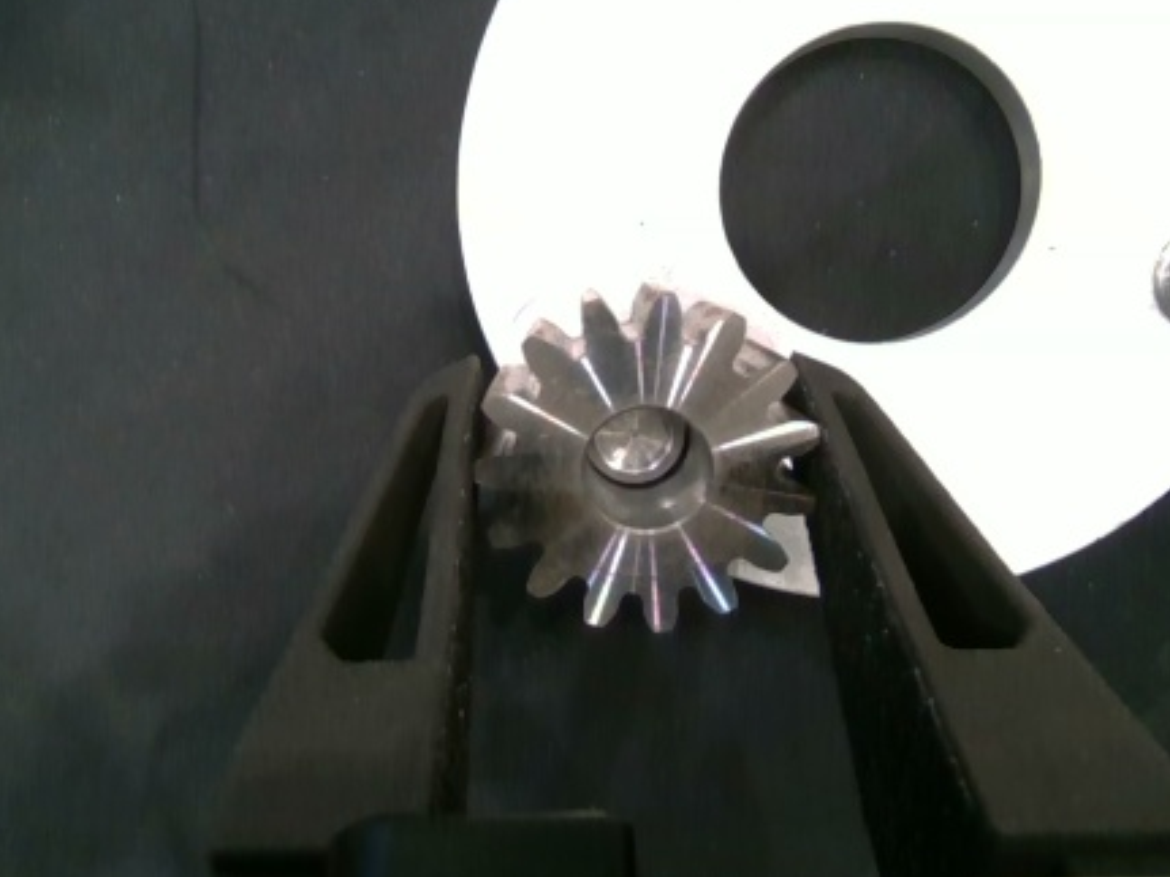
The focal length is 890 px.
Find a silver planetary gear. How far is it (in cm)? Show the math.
Pixel: (633, 479)
Opposite edges: (630, 592), (666, 293)
Size in the image = sqrt((666 - 630)^2 + (592 - 293)^2) = 301 px
Actual size: about 3.7 cm
Distance from the camera = focal length * actual size / size in the image = 890 * 3.7 / 301 = 10.9 cm
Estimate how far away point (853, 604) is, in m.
0.09
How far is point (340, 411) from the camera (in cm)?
16.0
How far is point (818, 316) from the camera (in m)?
0.15
